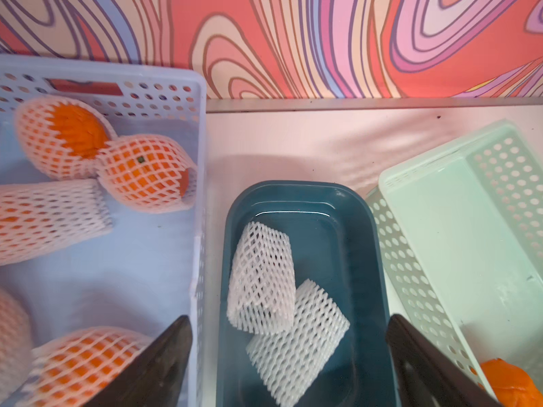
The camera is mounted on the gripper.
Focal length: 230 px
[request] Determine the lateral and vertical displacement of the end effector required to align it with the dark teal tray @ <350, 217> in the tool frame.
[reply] 0.076 metres to the right, then 0.059 metres down
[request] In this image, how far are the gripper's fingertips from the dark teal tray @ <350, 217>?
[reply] 0.206 metres
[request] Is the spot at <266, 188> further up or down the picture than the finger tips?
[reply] up
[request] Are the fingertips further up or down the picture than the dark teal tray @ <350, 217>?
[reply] down
